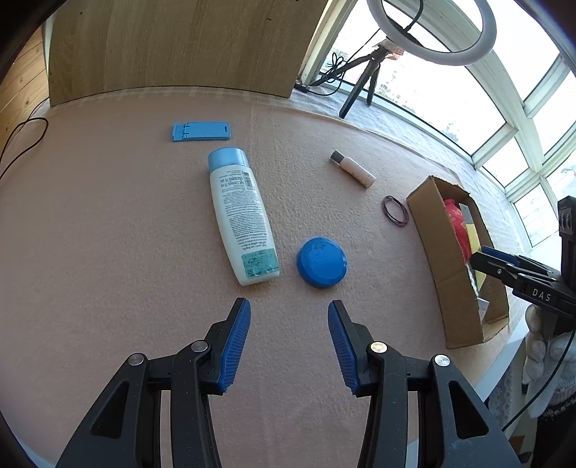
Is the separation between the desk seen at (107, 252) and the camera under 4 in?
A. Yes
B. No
B.
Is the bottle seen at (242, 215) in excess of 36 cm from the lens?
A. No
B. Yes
A.
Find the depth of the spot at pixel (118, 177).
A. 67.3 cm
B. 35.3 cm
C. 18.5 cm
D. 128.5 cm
C.
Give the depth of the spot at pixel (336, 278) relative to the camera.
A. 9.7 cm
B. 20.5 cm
B.
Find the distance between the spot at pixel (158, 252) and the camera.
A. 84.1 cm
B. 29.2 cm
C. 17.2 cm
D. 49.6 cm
C.
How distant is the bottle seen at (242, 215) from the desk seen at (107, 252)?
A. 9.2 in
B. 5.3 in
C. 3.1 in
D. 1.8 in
B.
